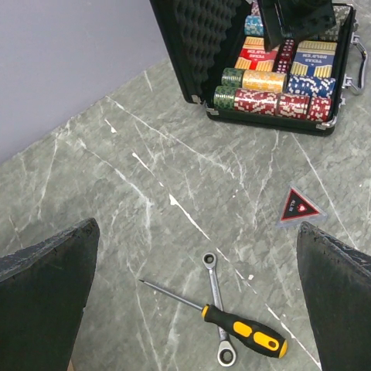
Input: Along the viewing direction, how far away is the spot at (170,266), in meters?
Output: 0.458 metres
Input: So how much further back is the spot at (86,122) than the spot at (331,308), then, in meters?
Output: 0.538 metres
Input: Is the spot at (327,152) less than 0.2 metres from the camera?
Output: no
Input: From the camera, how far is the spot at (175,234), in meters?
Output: 0.481 metres
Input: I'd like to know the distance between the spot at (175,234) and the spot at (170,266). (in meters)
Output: 0.046 metres
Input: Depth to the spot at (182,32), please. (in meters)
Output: 0.456 metres
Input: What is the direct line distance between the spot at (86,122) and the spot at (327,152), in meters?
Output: 0.430 metres
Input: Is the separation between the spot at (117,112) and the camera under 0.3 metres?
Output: no
